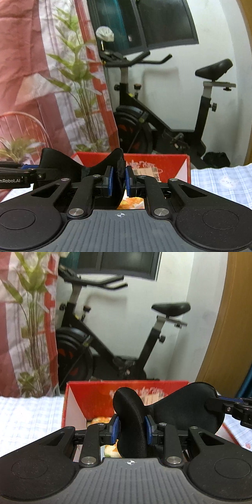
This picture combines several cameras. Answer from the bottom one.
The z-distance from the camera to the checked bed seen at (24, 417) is 0.33 m.
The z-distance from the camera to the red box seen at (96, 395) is 0.31 m.
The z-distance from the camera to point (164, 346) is 1.21 m.
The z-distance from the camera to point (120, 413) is 0.13 m.
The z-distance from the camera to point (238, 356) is 0.57 m.
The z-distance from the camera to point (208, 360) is 0.64 m.
